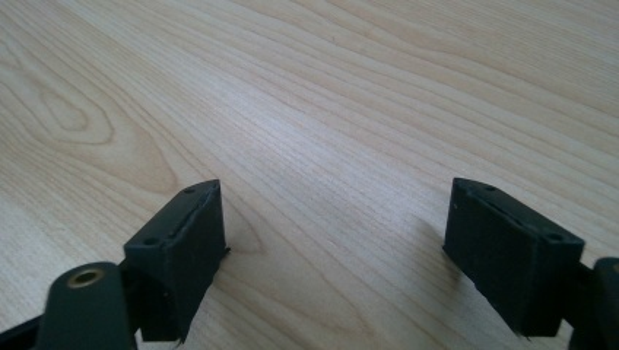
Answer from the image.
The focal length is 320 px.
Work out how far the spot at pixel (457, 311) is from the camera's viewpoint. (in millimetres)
Roughly 97 millimetres
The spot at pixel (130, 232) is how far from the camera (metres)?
Roughly 0.107 metres
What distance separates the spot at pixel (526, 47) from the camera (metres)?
Roughly 0.157 metres
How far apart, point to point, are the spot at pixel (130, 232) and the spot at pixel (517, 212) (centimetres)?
Roughly 11.3 centimetres
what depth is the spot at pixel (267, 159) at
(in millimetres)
Roughly 122 millimetres
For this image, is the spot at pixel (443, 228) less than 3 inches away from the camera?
No
